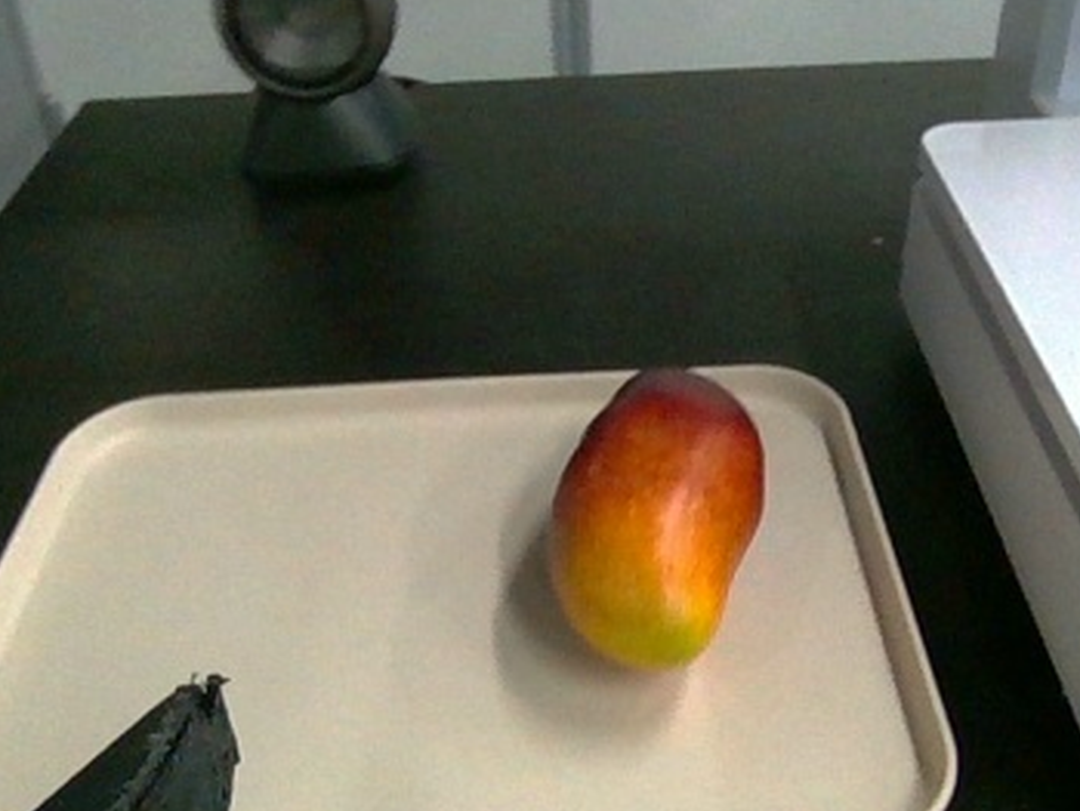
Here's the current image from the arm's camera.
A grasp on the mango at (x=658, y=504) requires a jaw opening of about 62 mm.
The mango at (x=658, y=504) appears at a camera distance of 373 mm.
